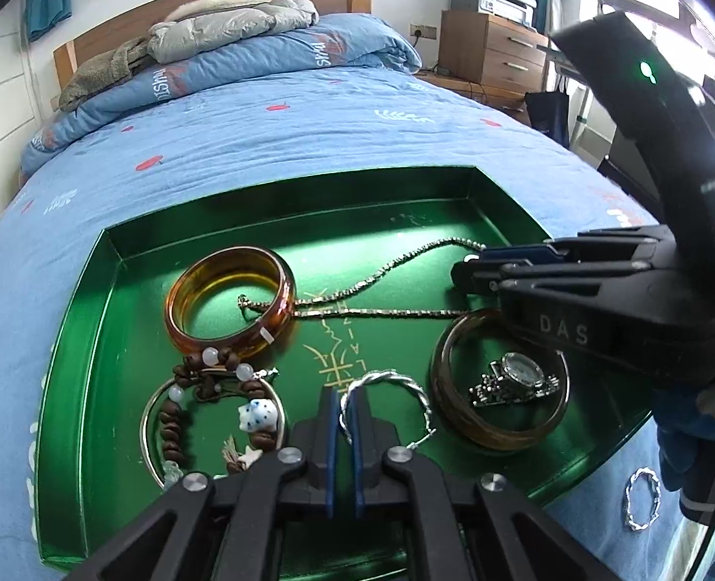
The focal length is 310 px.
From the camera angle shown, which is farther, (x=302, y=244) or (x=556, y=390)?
(x=302, y=244)

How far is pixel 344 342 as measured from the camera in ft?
0.487

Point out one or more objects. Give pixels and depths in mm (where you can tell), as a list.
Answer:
- twisted silver hoop (398, 377)
- chain necklace (378, 278)
- small twisted silver ring (642, 497)
- bead bracelet (168, 427)
- green tray (298, 185): 200 mm
- amber bangle (228, 347)

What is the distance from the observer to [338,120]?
40.2 centimetres

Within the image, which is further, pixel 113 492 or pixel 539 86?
pixel 539 86

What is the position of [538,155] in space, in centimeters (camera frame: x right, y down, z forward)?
(27.5, -20.9, 37.5)

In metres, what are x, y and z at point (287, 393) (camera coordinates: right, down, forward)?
(-0.031, 0.046, 0.129)

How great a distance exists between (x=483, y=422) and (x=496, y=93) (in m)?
1.720

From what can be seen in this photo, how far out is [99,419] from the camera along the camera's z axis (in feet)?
0.357

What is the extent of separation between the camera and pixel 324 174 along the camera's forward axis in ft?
0.657

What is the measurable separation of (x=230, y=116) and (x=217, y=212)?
38.1 centimetres

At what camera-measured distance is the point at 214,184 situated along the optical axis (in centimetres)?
26.4

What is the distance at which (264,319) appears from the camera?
0.446 ft

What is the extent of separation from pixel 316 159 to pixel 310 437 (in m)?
0.283

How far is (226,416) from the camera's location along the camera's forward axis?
11.9 cm

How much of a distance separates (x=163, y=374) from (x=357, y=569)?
0.130m

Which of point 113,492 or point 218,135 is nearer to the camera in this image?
point 113,492

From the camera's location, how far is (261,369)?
0.136 meters
